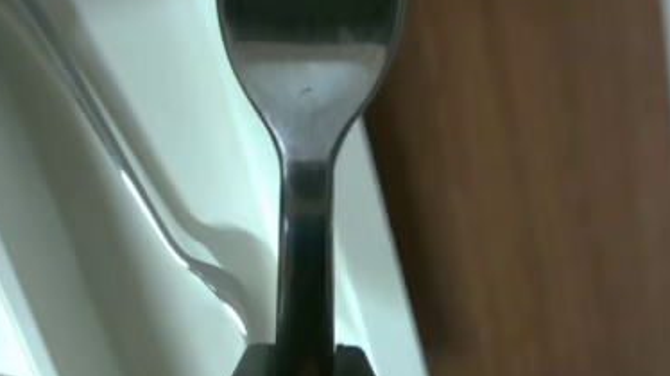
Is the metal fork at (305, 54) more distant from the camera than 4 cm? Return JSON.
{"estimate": true}
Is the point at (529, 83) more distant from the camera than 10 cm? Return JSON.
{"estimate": true}
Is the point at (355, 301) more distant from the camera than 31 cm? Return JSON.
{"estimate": false}
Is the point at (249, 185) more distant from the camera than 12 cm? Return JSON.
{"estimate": true}
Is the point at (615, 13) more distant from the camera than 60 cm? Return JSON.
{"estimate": false}
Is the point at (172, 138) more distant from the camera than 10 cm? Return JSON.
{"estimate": true}
